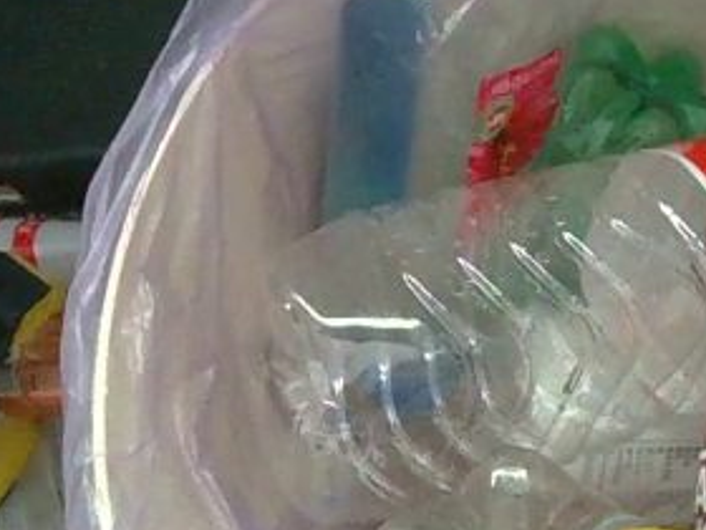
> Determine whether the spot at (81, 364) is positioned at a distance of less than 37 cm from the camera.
yes
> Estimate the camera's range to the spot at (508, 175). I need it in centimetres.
24.9 cm
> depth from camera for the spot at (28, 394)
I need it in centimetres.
53.4 cm
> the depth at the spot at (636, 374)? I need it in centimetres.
21.4 cm
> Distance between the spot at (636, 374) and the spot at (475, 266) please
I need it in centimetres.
4.4 cm
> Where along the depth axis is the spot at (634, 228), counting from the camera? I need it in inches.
8.8 in
